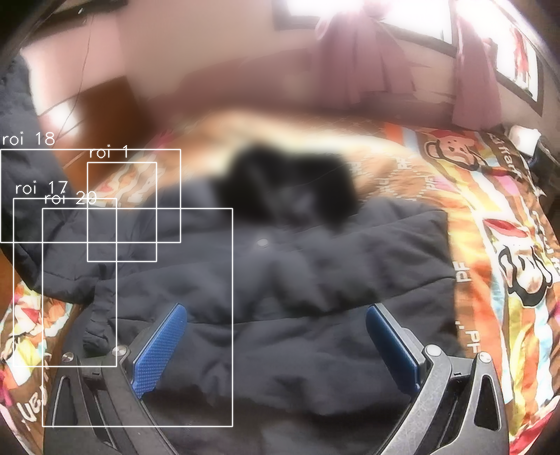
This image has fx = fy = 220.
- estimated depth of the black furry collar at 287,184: 37.9 centimetres
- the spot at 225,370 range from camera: 18.5 centimetres
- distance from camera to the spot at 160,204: 34.6 centimetres
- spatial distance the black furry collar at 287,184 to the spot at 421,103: 92.8 centimetres
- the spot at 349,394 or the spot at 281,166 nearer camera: the spot at 349,394
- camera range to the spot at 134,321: 21.1 centimetres
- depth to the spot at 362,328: 18.8 centimetres
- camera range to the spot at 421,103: 68.2 centimetres
